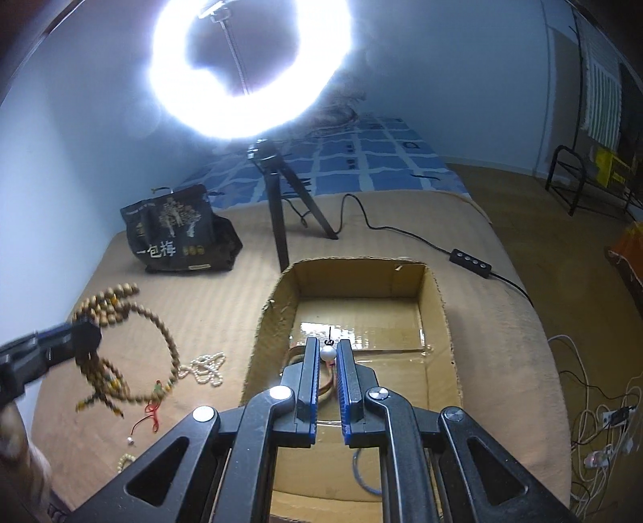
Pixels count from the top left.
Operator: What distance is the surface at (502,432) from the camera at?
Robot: 17.3 cm
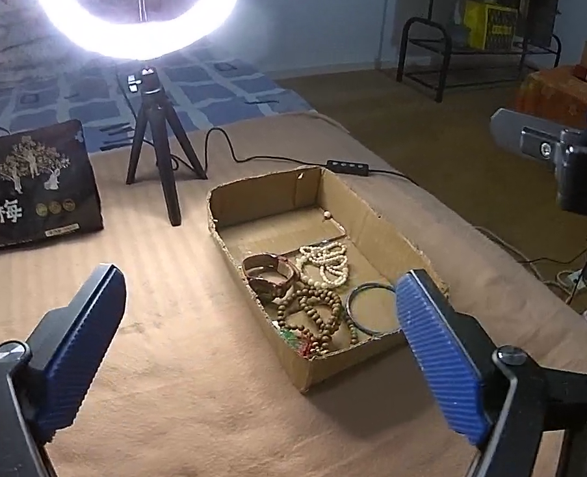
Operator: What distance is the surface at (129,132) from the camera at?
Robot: 74.9 cm
